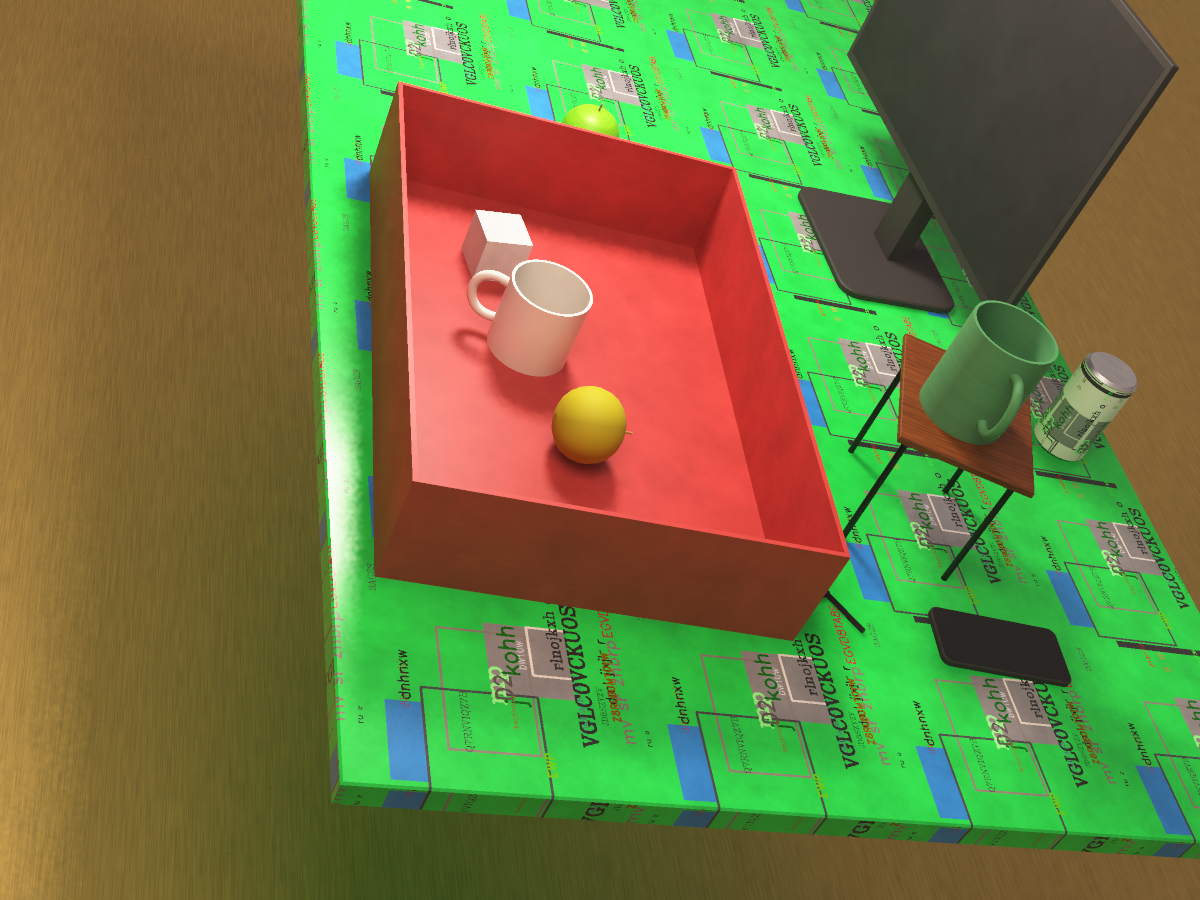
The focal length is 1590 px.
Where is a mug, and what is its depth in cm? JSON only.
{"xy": [987, 373], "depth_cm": 148.4}
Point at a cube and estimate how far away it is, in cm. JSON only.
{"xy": [496, 242], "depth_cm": 166.8}
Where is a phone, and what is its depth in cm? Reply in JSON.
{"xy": [998, 647], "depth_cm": 156.6}
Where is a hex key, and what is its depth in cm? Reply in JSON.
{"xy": [844, 612], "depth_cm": 152.8}
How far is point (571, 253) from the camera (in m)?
1.796
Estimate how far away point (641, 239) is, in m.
1.869
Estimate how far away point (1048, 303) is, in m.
3.616
